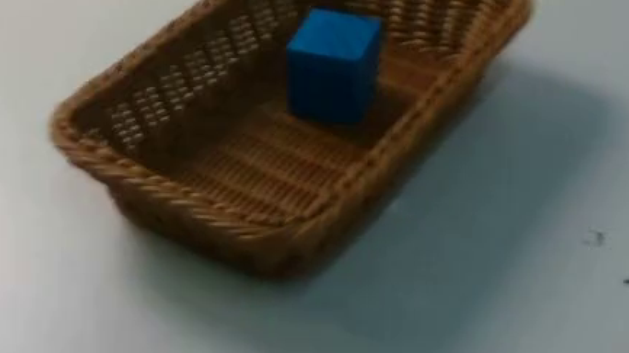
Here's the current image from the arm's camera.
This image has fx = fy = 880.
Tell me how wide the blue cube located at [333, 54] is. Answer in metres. About 0.060 metres.
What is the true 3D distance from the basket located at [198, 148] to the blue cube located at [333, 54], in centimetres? About 11.0 centimetres.
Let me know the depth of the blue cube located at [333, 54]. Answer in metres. About 0.568 metres.
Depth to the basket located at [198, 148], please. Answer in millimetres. About 596 millimetres.
